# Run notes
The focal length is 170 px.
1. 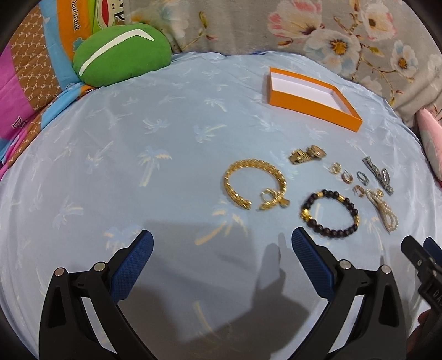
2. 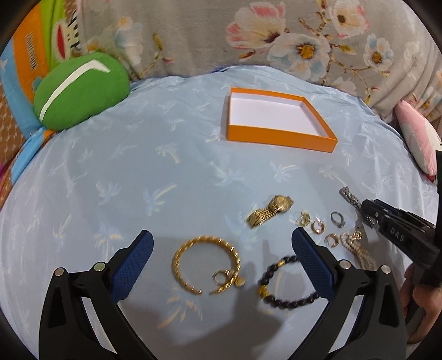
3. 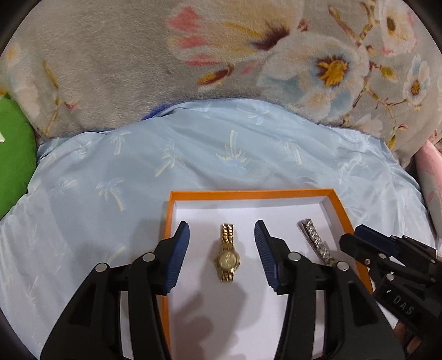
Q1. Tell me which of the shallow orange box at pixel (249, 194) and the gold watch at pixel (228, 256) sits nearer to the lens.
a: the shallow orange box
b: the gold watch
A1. b

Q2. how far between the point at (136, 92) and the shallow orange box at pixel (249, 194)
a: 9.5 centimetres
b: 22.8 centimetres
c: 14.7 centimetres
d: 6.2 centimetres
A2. b

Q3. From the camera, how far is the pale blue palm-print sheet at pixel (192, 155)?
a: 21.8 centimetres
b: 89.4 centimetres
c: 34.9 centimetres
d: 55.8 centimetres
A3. a

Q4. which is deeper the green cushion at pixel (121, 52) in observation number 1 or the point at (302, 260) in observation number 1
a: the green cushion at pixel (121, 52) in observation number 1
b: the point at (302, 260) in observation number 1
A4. a

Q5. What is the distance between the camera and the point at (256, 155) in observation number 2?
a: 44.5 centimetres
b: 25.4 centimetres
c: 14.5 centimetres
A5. b

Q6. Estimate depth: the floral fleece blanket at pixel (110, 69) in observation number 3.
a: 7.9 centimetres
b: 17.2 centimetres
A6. b

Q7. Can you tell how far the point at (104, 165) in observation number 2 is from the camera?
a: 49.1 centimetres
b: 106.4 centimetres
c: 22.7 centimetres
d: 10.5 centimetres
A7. c

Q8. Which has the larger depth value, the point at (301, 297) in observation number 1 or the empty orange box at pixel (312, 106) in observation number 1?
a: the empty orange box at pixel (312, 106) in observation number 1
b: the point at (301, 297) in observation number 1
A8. a

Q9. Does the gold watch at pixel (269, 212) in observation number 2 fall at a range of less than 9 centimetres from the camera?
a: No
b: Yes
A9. a

